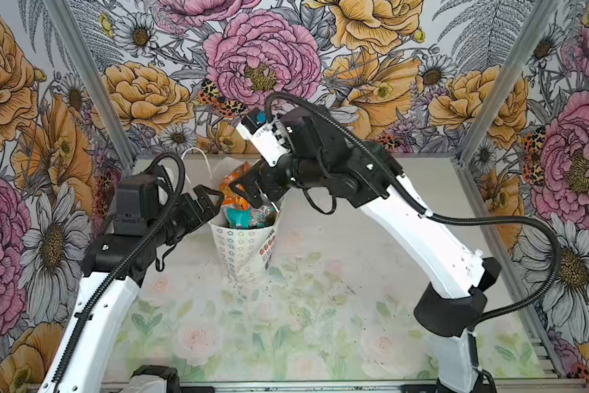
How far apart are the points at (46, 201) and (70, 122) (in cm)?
22.9
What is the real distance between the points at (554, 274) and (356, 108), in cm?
75.3
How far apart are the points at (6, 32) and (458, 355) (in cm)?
105.2
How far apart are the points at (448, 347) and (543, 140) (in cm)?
64.5
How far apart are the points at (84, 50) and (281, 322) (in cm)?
88.9
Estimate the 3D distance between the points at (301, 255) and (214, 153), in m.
0.53
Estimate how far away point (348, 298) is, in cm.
91.4
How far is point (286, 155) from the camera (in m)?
0.58
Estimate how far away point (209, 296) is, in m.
0.91
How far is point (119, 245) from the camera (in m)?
0.49
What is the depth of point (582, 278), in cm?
79.8
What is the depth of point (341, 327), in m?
0.86
